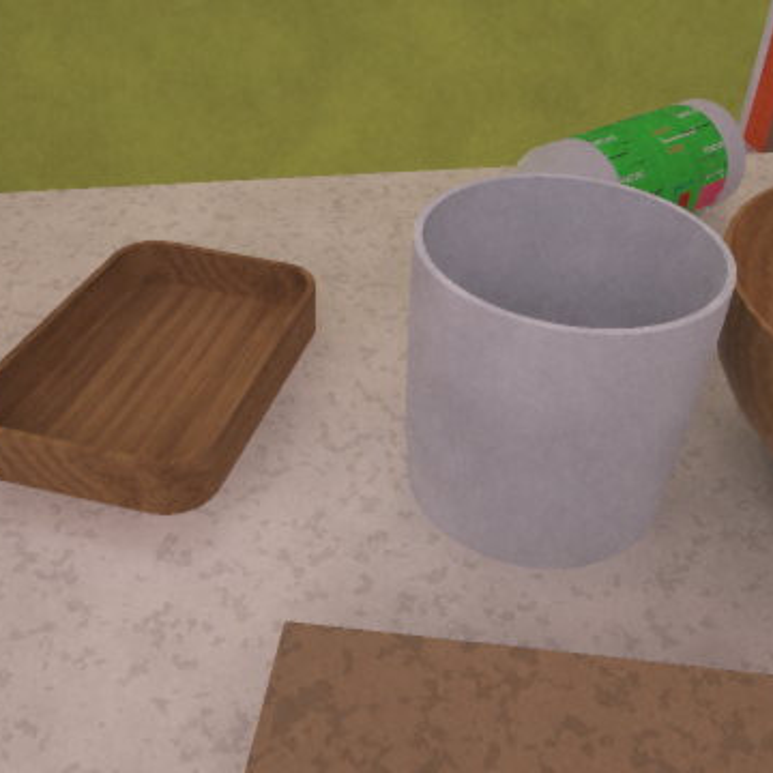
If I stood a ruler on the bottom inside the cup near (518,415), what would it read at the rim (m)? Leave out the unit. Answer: 0.08
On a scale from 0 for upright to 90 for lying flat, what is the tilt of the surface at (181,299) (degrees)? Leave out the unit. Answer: 90
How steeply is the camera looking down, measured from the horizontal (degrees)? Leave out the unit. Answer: 38
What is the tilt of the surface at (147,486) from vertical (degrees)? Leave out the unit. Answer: 0
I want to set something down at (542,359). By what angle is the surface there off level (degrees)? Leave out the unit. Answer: 90
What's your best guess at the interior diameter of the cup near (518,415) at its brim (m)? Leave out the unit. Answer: 0.08
